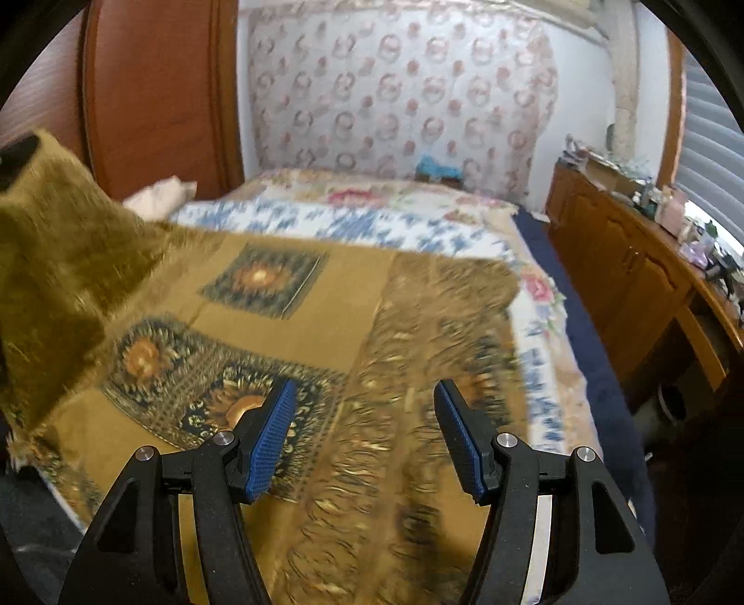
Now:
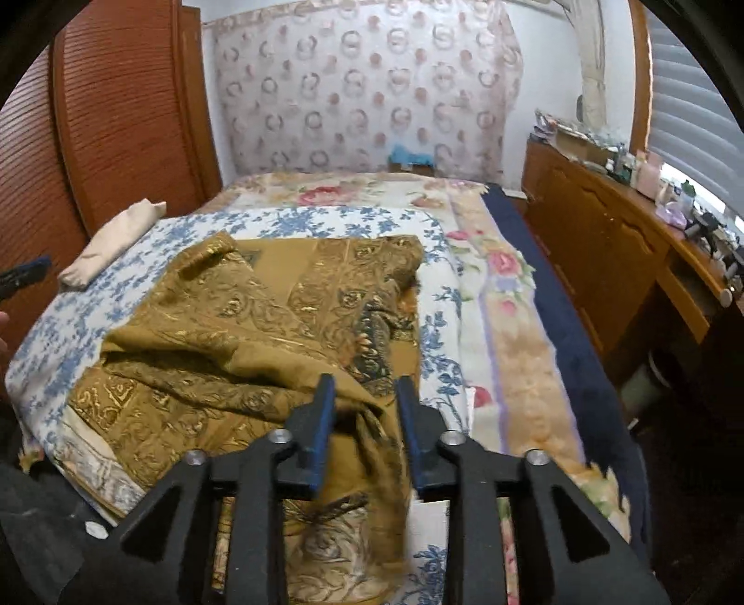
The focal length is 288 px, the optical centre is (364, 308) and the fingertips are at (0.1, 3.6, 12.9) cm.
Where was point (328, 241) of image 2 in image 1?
[404, 254]
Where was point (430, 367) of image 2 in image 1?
[533, 411]
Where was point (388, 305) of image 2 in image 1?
[500, 341]
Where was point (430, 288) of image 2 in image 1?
[520, 321]
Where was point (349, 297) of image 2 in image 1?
[450, 326]
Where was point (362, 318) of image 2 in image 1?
[478, 355]
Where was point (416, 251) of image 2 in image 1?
[513, 281]
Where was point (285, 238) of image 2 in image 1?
[349, 243]
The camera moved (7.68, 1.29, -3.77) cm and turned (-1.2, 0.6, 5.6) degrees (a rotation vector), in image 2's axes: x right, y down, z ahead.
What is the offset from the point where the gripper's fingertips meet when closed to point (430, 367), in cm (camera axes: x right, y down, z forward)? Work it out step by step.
Match in image 1: (533, 411)
Lens distortion: too large to triangulate
Depth by eye ~ 21.0 cm
Right of the camera ~ 5.0 cm
Down from the camera ~ 4.4 cm
From the fingertips = (right, down, depth) - fingertips = (5.0, 4.4, 21.0) - (0.1, 3.6, 12.9) = (4.9, 0.8, 8.1) cm
If I closed now, would that point be between the fingertips? no
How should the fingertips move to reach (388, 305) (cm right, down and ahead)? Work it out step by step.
Match in image 1: (500, 341)
Lens distortion: too large to triangulate
Depth by eye ~ 22.7 cm
Right of the camera = (x - centre x) * depth / focal length = (388 - 364) * 22.7 / 288 = 1.9 cm
Down from the camera = (y - centre y) * depth / focal length = (305 - 308) * 22.7 / 288 = -0.2 cm
From the fingertips = (right, down, depth) - fingertips = (1.9, -0.2, 22.7) - (0.1, 3.6, 12.9) = (1.8, -3.8, 9.8) cm
If I closed now, would that point be between the fingertips? no
